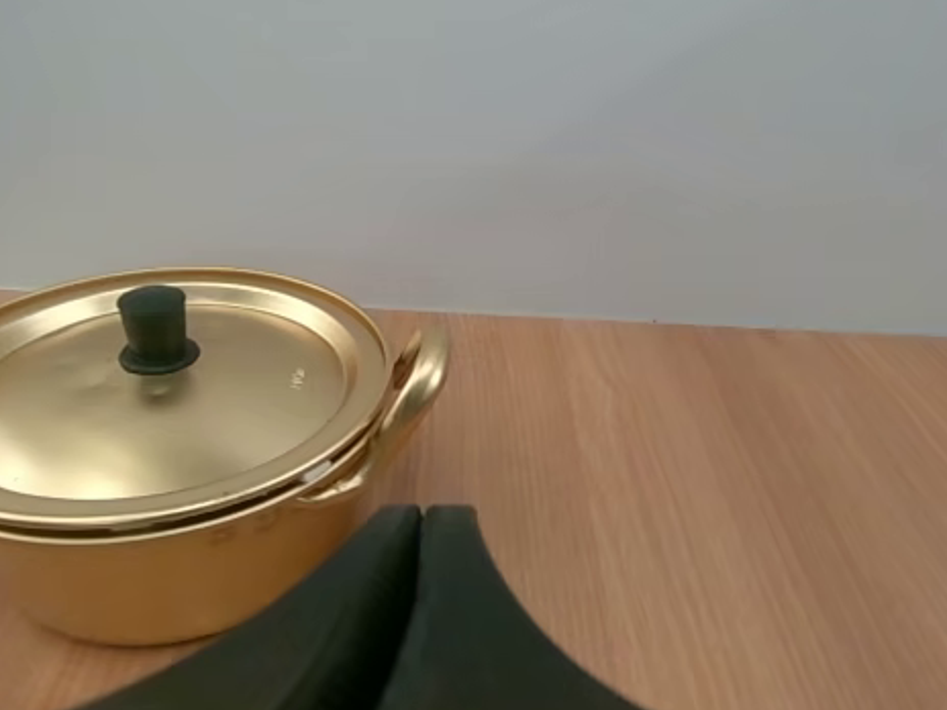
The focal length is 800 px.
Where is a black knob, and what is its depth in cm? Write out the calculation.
Location: (160, 349)
Endpoints: (156, 286), (159, 373)
Apparent size = √((159 − 156)² + (373 − 286)²) = 87 px
Actual size ≈ 3.1 cm
Distance from the camera = focal length × actual size / apparent size = 800 × 3.1 / 87 = 28.5 cm
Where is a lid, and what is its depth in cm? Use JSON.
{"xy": [127, 400], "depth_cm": 26.4}
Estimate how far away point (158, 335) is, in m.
0.27
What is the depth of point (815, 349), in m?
0.50
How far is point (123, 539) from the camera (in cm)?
22.0
